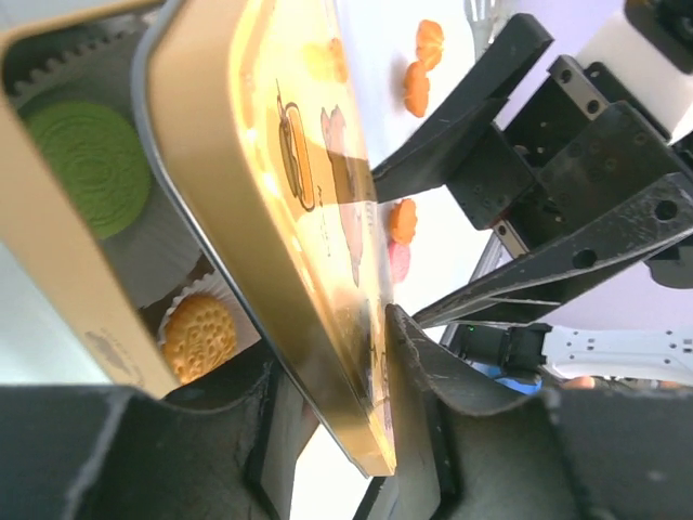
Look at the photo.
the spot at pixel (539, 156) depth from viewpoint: 23 cm
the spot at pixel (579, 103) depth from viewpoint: 20 cm
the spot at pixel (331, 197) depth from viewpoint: 12 cm
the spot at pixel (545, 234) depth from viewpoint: 24 cm
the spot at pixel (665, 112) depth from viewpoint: 18 cm
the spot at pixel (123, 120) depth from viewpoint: 14 cm
